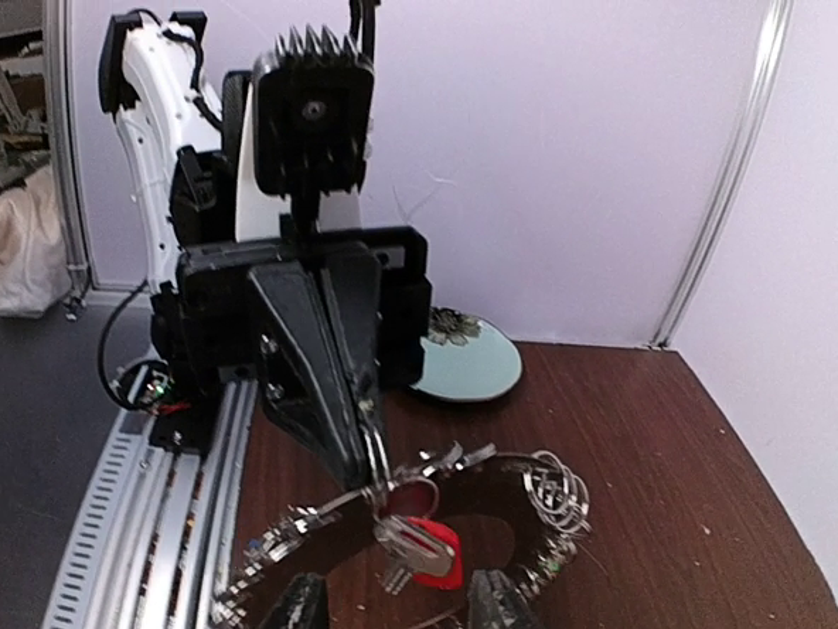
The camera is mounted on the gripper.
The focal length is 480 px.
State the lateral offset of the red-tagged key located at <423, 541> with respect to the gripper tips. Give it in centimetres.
0.7 cm right
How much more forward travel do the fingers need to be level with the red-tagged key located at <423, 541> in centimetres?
approx. 2.9 cm
